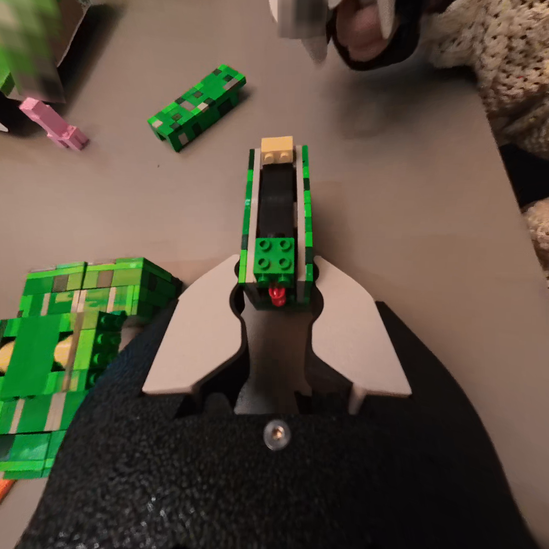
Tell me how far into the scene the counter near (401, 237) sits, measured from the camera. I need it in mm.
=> 172
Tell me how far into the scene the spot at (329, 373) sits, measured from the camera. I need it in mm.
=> 68
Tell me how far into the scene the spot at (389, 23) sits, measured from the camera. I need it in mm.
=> 123
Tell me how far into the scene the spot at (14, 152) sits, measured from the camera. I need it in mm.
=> 231
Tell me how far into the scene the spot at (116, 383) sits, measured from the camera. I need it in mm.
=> 63
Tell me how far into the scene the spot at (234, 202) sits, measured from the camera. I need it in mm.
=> 193
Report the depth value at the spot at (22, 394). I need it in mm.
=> 93
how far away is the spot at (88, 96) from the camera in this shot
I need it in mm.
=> 251
